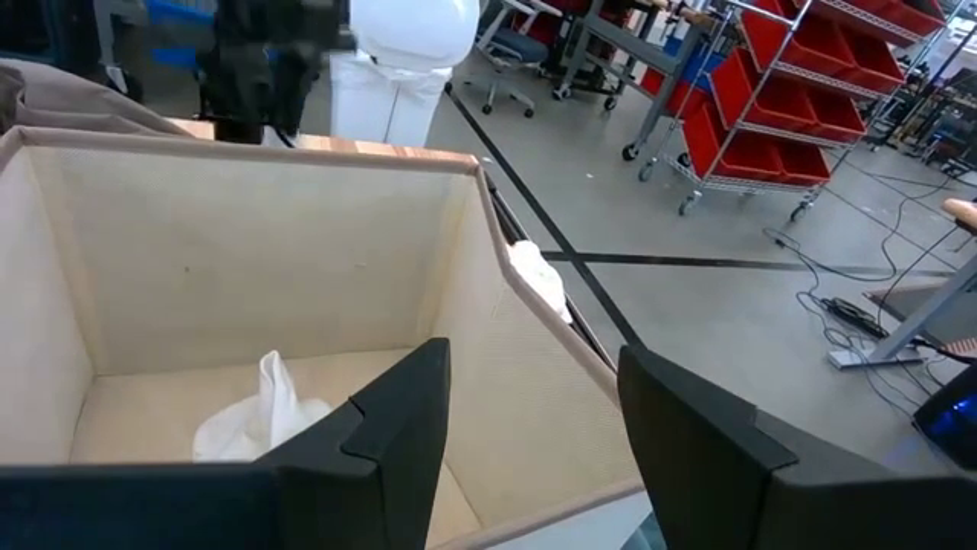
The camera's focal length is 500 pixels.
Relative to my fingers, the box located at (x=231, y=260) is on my left.
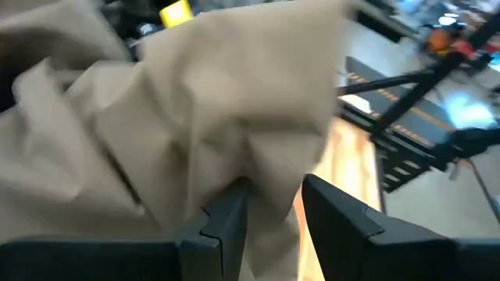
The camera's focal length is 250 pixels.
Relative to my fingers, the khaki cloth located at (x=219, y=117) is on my left.
